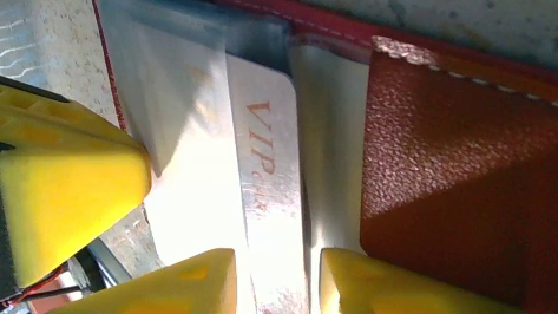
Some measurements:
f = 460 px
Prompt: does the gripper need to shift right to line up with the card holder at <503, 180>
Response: yes

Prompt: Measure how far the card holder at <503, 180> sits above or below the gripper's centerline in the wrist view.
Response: up by 36 mm

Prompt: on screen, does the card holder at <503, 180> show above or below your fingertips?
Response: above

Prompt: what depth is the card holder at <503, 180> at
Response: roughly 60 mm

